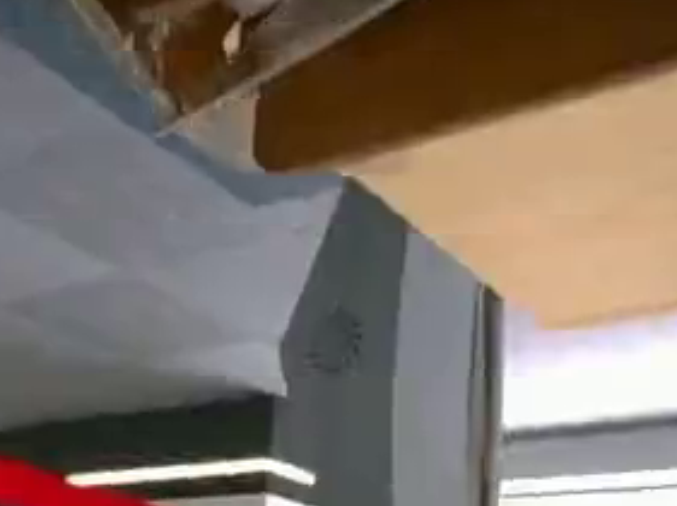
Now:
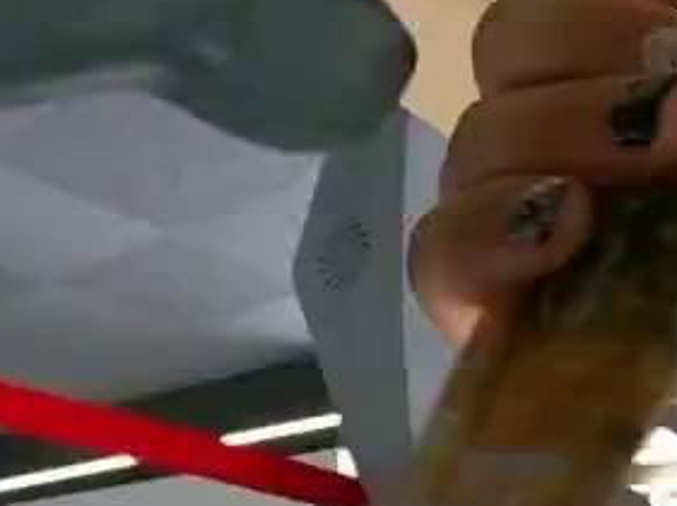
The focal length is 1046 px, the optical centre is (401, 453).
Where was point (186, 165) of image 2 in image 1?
[158, 212]
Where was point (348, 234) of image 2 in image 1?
[342, 322]
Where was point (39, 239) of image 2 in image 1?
out of view
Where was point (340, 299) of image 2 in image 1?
[330, 385]
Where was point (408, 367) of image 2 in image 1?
[395, 461]
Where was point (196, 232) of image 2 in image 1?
[155, 274]
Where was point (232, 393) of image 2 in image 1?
[162, 426]
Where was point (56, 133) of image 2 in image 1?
[32, 169]
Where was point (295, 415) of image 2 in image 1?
[226, 455]
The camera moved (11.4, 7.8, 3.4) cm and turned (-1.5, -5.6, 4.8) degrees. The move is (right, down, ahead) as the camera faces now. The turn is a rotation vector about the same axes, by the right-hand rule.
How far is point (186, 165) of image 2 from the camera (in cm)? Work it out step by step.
In image 1: (158, 212)
Lens distortion: small
With the camera's turn undone = (158, 212) rotated by (1.5, 5.6, -4.8) degrees = (242, 204)
Shift in x = 242 − 186 = 56 px
Pixels from centre = 242 − 401 = -159 px
Depth = (focal length × move right − pixels from centre × move ahead) / shift = (1046 × 11.4 − (-159) × 3.4) / 56 = (11924.4 − (-540.6)) / 56 = 12465 / 56 = 222.6 cm
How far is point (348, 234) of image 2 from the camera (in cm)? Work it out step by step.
In image 1: (342, 322)
Lens distortion: small
With the camera's turn undone = (342, 322) rotated by (1.5, 5.6, -4.8) degrees = (432, 295)
Shift in x = 432 − 348 = 84 px
Pixels from centre = 432 − 401 = 31 px
Depth = (focal length × move right − pixels from centre × move ahead) / shift = (1046 × 11.4 − 31 × 3.4) / 84 = (11924.4 − 105.4) / 84 = 11819 / 84 = 140.7 cm
